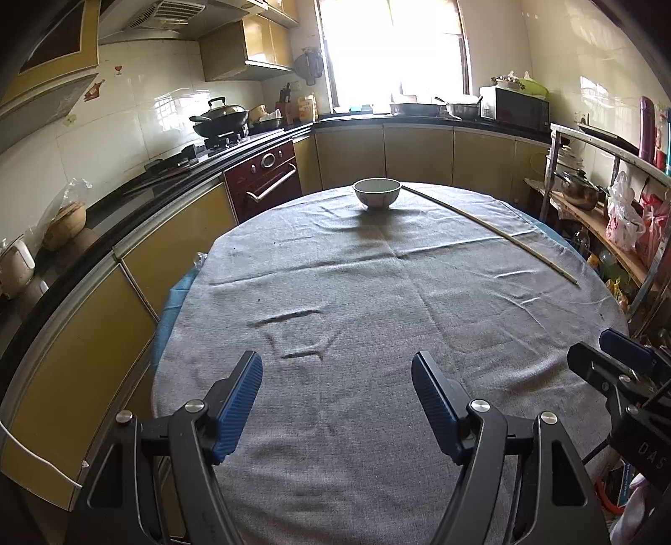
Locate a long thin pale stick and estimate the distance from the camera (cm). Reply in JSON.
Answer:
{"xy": [494, 229], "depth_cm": 47.7}

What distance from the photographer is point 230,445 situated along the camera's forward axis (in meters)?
0.069

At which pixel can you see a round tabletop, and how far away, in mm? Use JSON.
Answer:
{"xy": [378, 315], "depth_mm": 343}

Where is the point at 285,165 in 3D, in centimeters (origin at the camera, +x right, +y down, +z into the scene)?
(-22.6, -56.1, 107.2)

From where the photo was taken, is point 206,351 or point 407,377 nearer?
point 407,377

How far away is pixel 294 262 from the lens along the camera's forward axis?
46.6 cm

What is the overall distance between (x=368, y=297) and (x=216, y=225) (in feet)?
1.787

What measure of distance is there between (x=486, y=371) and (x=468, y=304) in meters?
0.112

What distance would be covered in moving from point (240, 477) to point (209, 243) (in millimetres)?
631

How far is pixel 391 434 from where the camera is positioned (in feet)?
0.717

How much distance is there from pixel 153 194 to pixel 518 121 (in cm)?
198.0

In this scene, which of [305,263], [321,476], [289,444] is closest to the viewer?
[321,476]

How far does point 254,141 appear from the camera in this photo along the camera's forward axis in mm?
882

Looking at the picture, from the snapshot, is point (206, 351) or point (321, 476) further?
point (206, 351)

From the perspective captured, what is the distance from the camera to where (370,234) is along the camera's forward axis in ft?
1.675

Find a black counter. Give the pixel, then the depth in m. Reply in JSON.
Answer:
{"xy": [168, 176], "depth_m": 0.624}

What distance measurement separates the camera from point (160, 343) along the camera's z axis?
338 mm

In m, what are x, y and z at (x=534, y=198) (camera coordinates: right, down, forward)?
(1.206, -0.541, 1.146)

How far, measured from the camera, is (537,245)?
42.2 cm

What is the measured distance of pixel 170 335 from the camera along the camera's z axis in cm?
34.6

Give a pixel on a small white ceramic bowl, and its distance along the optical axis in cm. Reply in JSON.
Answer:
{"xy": [376, 193], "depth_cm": 54.7}
